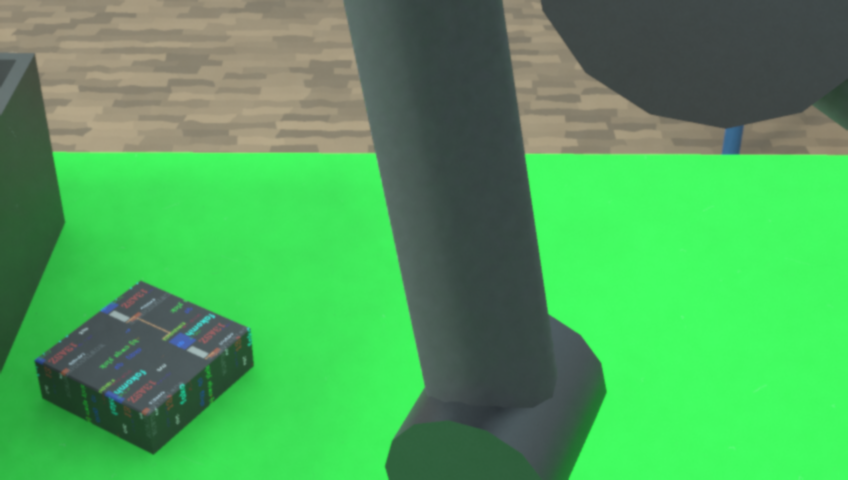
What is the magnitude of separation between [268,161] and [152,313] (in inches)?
8.09

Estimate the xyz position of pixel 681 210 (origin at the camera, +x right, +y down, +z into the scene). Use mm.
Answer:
(165, -19, 896)

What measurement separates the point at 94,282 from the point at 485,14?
0.50m

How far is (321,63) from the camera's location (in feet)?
8.22

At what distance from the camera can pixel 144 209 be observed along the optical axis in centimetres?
89.5

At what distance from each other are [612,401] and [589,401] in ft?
0.91

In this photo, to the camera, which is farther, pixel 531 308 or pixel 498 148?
pixel 531 308

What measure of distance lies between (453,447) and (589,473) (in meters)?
0.27

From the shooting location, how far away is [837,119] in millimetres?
262

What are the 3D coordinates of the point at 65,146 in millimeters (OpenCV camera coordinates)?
(-582, -152, 2275)

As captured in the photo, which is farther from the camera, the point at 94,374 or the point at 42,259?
the point at 42,259

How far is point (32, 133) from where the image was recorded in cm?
81.2

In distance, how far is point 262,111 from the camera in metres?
2.37

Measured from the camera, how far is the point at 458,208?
16.13 inches

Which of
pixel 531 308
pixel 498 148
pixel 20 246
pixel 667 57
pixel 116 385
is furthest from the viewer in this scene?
pixel 20 246

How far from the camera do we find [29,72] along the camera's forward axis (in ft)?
2.64

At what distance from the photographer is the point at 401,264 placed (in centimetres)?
43.5

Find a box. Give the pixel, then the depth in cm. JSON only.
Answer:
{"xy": [145, 365], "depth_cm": 72.9}
